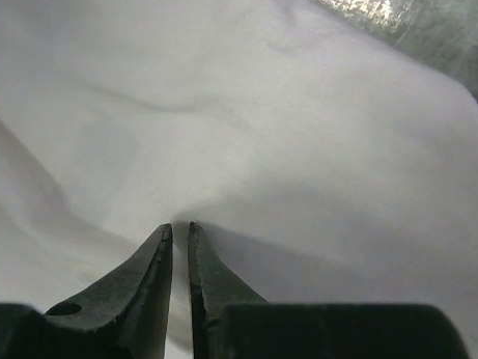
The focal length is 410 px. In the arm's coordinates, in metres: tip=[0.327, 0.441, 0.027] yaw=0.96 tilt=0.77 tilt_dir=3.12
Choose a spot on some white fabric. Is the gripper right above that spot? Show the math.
White fabric: at (115, 88)
Going straight down, the gripper lands at: (189, 228)
Error right in the image ≈ -0.030 m
Error up in the image ≈ 0.052 m
Image right, in the arm's axes = (cos(yaw), sin(yaw)) = (cos(0.96), sin(0.96)) = (0.574, 0.819)
Image up, in the arm's axes = (-sin(yaw), cos(yaw)) = (-0.819, 0.574)
Move = error right × image right + error up × image up = -0.030 × (0.574, 0.819) + 0.052 × (-0.819, 0.574) = (-0.060, 0.005) m
New position = tip + move = (0.327, 0.441) + (-0.060, 0.005) = (0.267, 0.446) m
Length of the move = √((-0.060)² + 0.005²) = 0.060 m
Lined up (within 0.02 m)? 0.060 ≥ 0.02, so no
